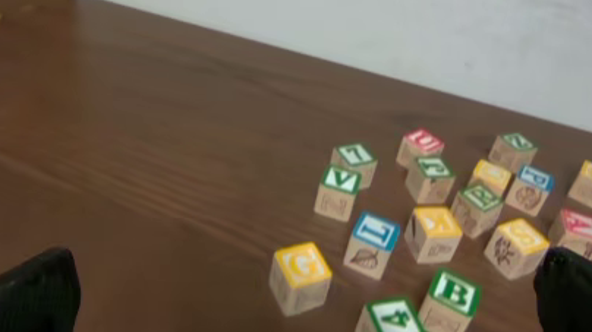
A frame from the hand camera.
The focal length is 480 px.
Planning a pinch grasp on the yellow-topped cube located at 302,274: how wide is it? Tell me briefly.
To grasp the yellow-topped cube located at 302,274, the gripper must open about 1.6 in.

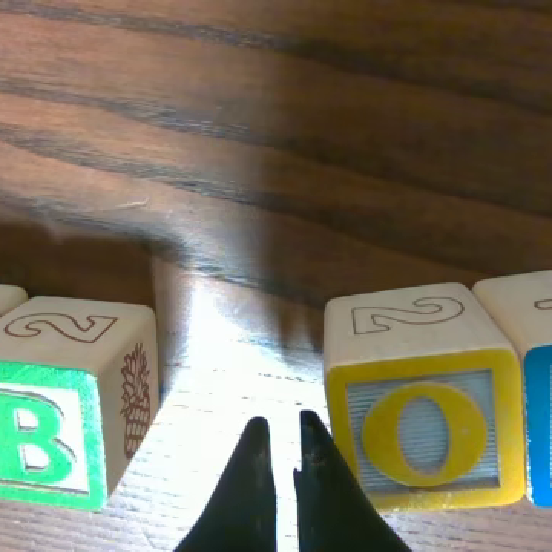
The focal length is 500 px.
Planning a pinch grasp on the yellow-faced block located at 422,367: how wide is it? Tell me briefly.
To grasp the yellow-faced block located at 422,367, the gripper must open about 1.2 in.

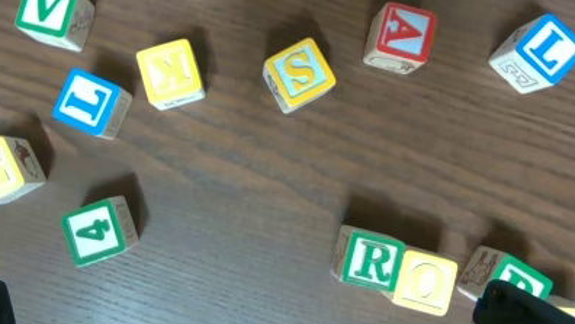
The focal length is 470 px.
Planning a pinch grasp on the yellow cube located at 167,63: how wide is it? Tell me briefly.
To grasp the yellow cube located at 167,63, the gripper must open about 1.2 in.

